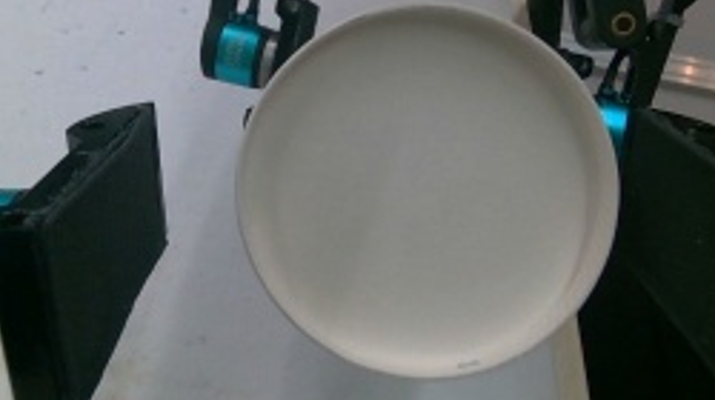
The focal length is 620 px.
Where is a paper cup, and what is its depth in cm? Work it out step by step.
Location: (427, 181)
Opposite edges: (235, 191), (616, 191)
Size in pixels = 616 - 235 = 381 px
Real size ≈ 4.8 cm
Distance from the camera = focal length × real size / size in pixels = 620 × 4.8 / 381 = 7.8 cm
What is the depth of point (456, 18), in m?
0.079
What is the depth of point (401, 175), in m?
0.080
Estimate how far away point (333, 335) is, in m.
0.078
